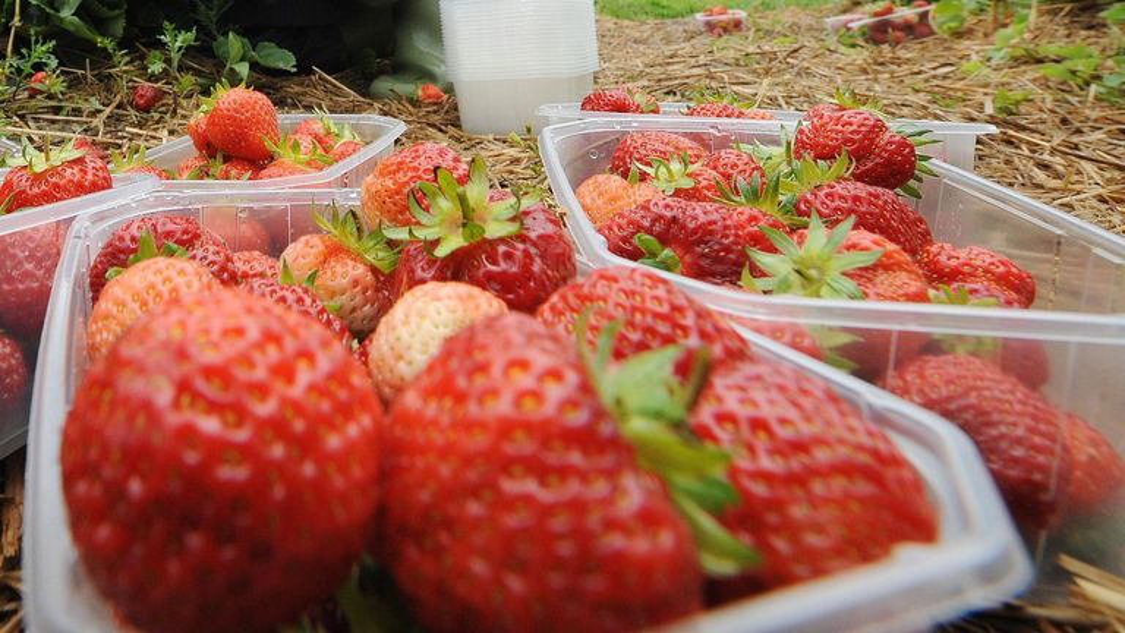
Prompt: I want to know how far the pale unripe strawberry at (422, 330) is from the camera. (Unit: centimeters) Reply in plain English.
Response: The camera depth at the pale unripe strawberry at (422, 330) is 20.3 centimetres.

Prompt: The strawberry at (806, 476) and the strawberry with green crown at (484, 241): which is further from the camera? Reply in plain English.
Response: Of the strawberry at (806, 476) and the strawberry with green crown at (484, 241), the camera is farther from the strawberry with green crown.

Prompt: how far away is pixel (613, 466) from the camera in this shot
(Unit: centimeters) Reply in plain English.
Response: The distance from the camera to pixel (613, 466) comes out to 14.4 centimetres.

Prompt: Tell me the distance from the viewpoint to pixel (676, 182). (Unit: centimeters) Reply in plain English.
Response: Relative to the camera, pixel (676, 182) sits at a depth of 33.7 centimetres.

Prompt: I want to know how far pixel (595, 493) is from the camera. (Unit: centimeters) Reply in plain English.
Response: From the lens, pixel (595, 493) is about 14.2 centimetres away.

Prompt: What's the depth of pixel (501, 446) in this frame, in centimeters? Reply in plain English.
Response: The camera sees pixel (501, 446) at a depth of 14.4 centimetres.

